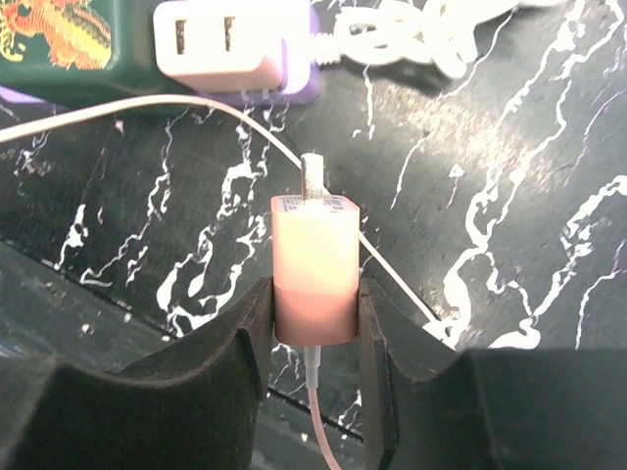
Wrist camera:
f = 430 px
Give an estimate of the overall length of the plug at (315, 222).
A) 6.0 centimetres B) 3.8 centimetres
Answer: A) 6.0 centimetres
Not the length, the width: how wide is the plug at (315, 222)?
A) 1.5 centimetres B) 2.6 centimetres C) 0.8 centimetres
Answer: B) 2.6 centimetres
What's the distance to the purple power strip from the camera position?
A) 4.4 centimetres B) 9.2 centimetres C) 19.5 centimetres D) 41.0 centimetres
Answer: C) 19.5 centimetres
Depth estimate for the plug at (315, 222), please.
A) 12.5 centimetres B) 8.7 centimetres C) 6.1 centimetres
Answer: A) 12.5 centimetres
How far away does the white adapter at (217, 39) sit from the point where this was shot?
A) 4.5 centimetres B) 15.1 centimetres C) 8.2 centimetres D) 2.5 centimetres
Answer: B) 15.1 centimetres
